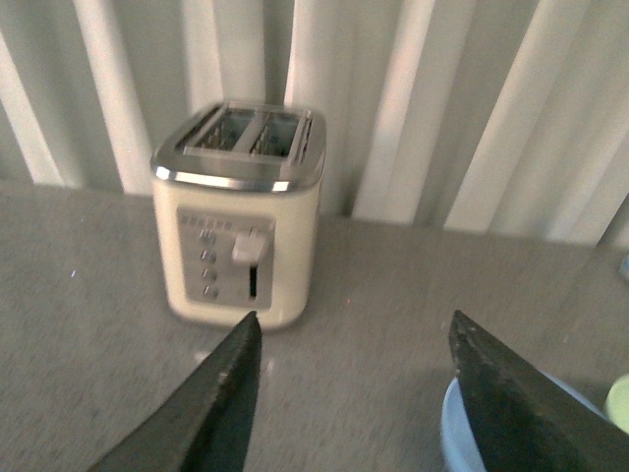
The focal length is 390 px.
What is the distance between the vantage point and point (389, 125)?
54.8cm

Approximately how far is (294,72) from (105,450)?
45.4 cm

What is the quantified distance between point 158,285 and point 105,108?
293mm

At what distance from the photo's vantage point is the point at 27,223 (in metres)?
0.556

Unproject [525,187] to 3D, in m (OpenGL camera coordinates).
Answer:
(0.337, 0.087, -0.622)

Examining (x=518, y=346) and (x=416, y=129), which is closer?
(x=518, y=346)

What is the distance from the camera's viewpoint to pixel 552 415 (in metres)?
0.065

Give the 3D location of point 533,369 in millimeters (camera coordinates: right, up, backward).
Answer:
(43, -25, -76)

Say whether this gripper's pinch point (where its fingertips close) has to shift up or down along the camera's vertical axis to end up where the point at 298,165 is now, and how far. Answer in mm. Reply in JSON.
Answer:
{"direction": "up", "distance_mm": 88}

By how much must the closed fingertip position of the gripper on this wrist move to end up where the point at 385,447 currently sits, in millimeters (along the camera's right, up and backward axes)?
(50, -149, -220)

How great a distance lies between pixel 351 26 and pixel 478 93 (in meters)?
0.201

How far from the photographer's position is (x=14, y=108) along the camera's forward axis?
57.5cm

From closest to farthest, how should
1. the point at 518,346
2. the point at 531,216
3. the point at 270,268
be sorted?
1. the point at 270,268
2. the point at 518,346
3. the point at 531,216

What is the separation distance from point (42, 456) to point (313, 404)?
0.694 ft

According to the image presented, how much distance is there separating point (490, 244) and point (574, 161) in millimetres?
177

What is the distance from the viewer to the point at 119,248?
0.526m

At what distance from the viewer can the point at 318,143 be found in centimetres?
40.2

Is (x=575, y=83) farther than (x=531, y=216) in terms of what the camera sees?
No

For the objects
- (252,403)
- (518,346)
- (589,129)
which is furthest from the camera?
(589,129)

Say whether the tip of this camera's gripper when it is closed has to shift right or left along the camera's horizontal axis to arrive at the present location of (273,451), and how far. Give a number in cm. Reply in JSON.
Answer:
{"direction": "left", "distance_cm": 4.1}

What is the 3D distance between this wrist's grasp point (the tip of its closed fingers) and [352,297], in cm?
38.6

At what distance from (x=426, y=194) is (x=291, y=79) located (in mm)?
279

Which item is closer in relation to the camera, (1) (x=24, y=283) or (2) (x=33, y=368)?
(2) (x=33, y=368)

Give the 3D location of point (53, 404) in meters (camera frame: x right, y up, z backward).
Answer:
(-0.220, -0.137, -0.328)

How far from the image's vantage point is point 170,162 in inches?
12.79

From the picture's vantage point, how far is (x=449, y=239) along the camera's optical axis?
62.7 centimetres

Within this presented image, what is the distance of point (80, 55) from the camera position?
1.797ft
